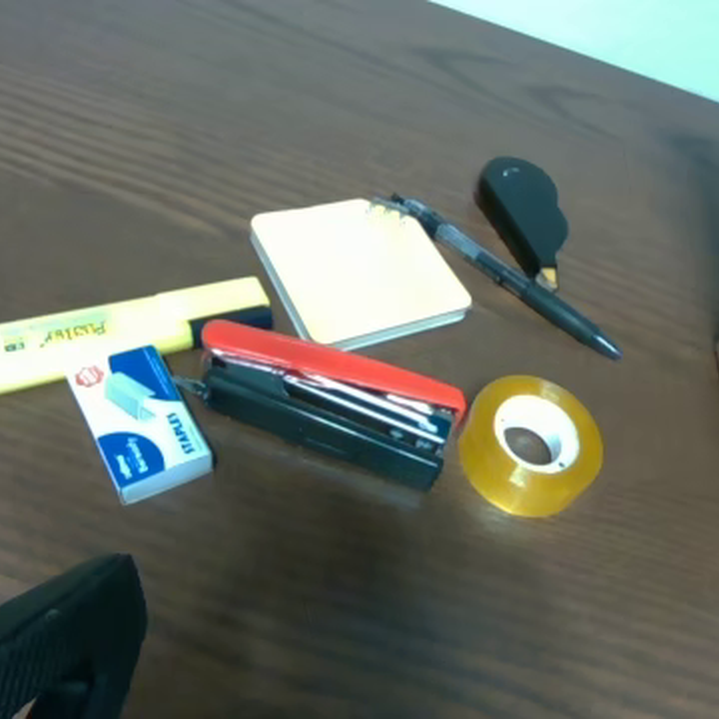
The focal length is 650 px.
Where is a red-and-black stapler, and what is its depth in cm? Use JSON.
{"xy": [348, 406], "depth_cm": 24.2}
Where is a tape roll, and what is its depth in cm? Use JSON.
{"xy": [526, 408], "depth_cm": 26.6}
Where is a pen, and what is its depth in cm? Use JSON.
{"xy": [544, 302], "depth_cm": 32.4}
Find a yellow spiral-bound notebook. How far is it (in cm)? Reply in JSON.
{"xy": [366, 282], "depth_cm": 29.4}
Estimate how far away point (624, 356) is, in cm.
32.6
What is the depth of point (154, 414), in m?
0.221
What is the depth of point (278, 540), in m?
0.220
